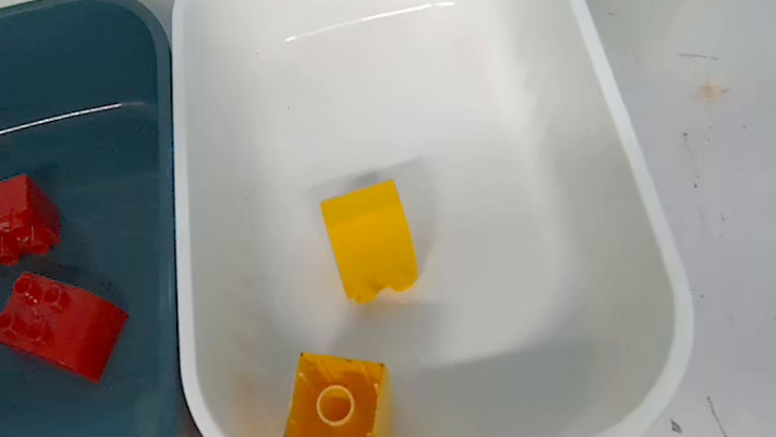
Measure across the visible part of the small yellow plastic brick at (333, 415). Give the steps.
Real span ~ 3.3 cm
Edge pixels: (290, 410), (383, 422)
Span in the image = sqrt((383 - 290)**2 + (422 - 410)**2) = 94 px
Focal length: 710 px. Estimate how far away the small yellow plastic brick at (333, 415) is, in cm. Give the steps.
Depth = focal length * real span / span in the image = 710 * 3.3 / 94 = 24.9 cm
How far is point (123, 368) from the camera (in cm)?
31.5
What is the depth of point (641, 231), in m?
0.240
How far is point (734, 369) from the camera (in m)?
0.271
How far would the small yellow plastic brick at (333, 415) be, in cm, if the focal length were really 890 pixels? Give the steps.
Depth = focal length * real span / span in the image = 890 * 3.3 / 94 = 31.2 cm
